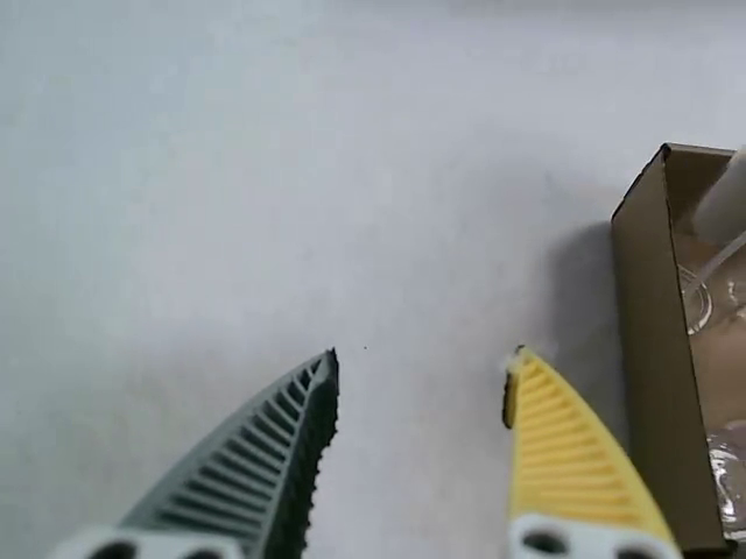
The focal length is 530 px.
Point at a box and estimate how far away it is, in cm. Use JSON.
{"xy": [669, 454], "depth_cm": 18.1}
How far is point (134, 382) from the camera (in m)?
0.213
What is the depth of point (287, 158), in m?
0.281
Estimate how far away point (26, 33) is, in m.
0.317
